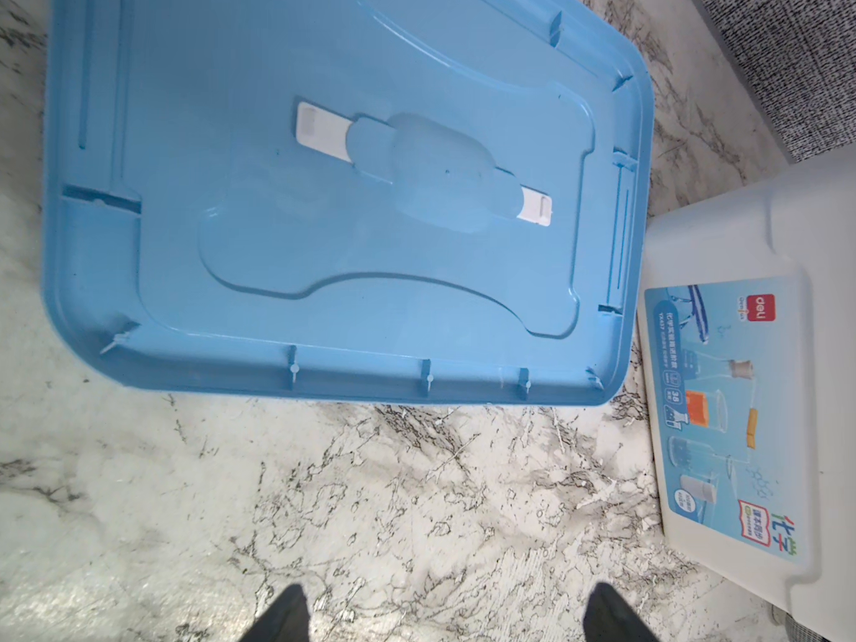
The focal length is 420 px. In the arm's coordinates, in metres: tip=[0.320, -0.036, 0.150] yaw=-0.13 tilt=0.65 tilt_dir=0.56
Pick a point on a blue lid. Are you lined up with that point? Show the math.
Blue lid: at (346, 197)
Going straight down, the gripper lands at: (298, 459)
Offset right in the picture ~ 0.026 m
Offset up in the picture ~ 0.126 m
Picture right, in the arm's axes = (cos(yaw), sin(yaw)) = (cos(-0.13), sin(-0.13)) = (0.992, -0.130)
Picture up, in the arm's axes = (-sin(yaw), cos(yaw)) = (0.130, 0.992)
Move = offset right * picture right + offset up * picture up = 0.026 * (0.992, -0.130) + 0.126 * (0.130, 0.992) = (0.042, 0.122) m
New position = tip + move = (0.320, -0.036) + (0.042, 0.122) = (0.362, 0.086) m
Length of the move = sqrt(0.042**2 + 0.122**2) = 0.129 m
Lined up (within 0.02 m)? 0.129 >= 0.02, so no
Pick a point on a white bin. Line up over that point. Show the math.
White bin: at (806, 272)
Going straight down, the gripper lands at: (298, 459)
Offset right in the picture ~ 0.247 m
Offset up in the picture ~ 0.093 m
Picture right, in the arm's axes = (cos(yaw), sin(yaw)) = (cos(-0.13), sin(-0.13)) = (0.992, -0.130)
Picture up, in the arm's axes = (-sin(yaw), cos(yaw)) = (0.130, 0.992)
Move = offset right * picture right + offset up * picture up = 0.247 * (0.992, -0.130) + 0.093 * (0.130, 0.992) = (0.257, 0.060) m
New position = tip + move = (0.320, -0.036) + (0.257, 0.060) = (0.577, 0.024) m
Length of the move = sqrt(0.257**2 + 0.060**2) = 0.264 m
Lined up already (within 0.02 m)? 0.264 >= 0.02, so no
